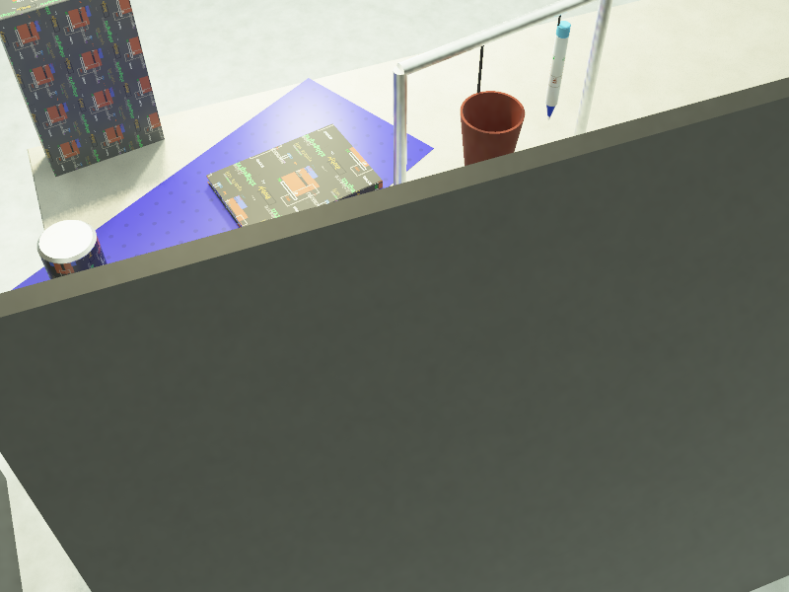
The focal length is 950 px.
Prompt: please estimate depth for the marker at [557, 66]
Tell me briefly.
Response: About 1.157 meters.

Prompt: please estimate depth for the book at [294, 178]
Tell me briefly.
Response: About 1.403 meters.

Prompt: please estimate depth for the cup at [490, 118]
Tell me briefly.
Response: About 1.149 meters.

